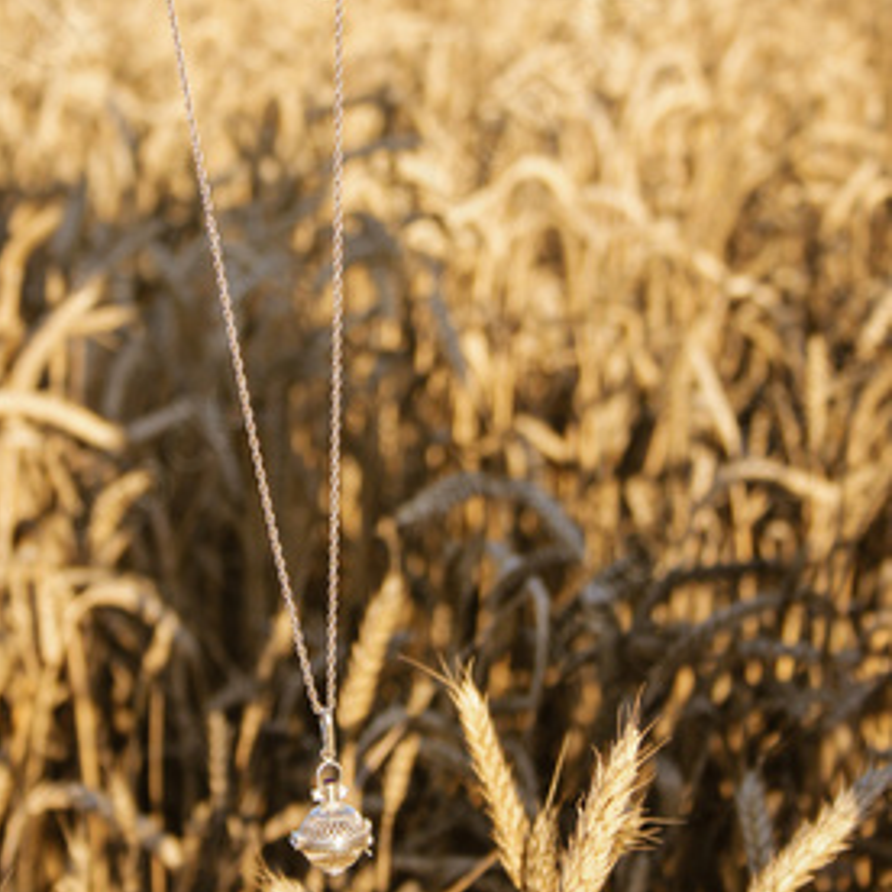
Input: what depth is the wheat ear seen at (583, 877) at
Report lengths in inches. Round it.
Output: 23
Input: Checking: how far is the necklace seen at (328, 790) from my camera right now, in inches? Round it.
Output: 25
Input: What's the spatial distance between the silver pendant seen at (331, 825) and the wheat ear seen at (583, 877), in inches? Round it.
Output: 3
Input: Along the viewing direction, how far away is the silver pendant seen at (331, 825), in inches? Round it.
Output: 24
